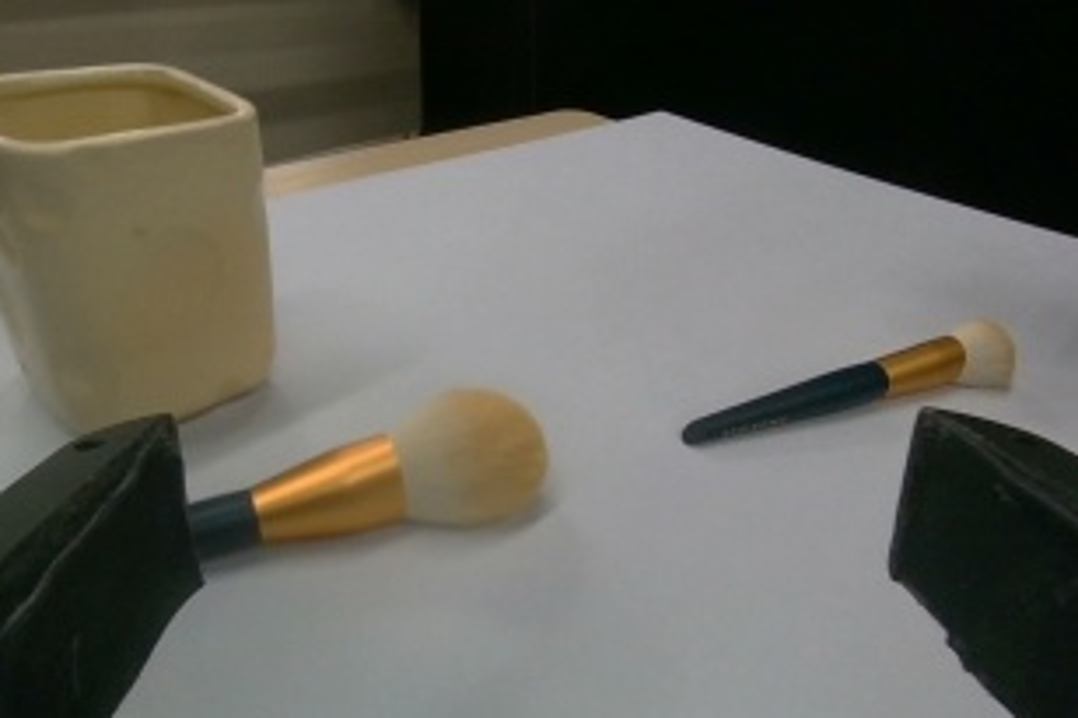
Question: How wide does the gold ferrule near 337,495 measure?
Answer: 2.4 cm.

Question: Give an estimate of the distance between the gold ferrule near 337,495 and the brush near 446,471.
Answer: 3.4 cm.

Question: How long is the gold ferrule near 337,495 at its longest point?
Answer: 4.4 cm.

Question: please estimate depth for the gold ferrule near 337,495
Answer: 23.1 cm.

